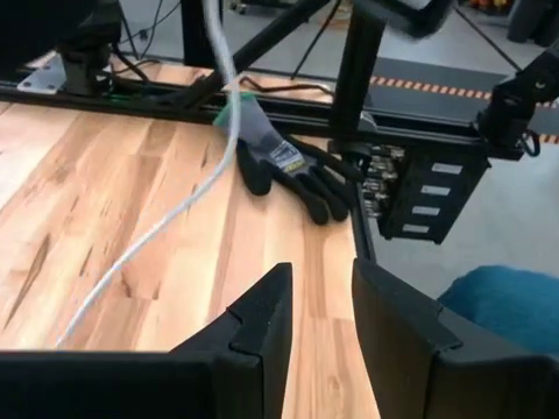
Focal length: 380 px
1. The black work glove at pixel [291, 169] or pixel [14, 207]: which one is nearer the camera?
Pixel [14, 207].
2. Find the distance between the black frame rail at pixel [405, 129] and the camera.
556 millimeters.
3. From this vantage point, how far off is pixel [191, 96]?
517 millimeters.
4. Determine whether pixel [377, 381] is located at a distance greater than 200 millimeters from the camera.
No.
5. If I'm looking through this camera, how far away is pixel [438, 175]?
568 millimeters.
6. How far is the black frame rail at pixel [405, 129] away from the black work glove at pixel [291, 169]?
207 millimeters.
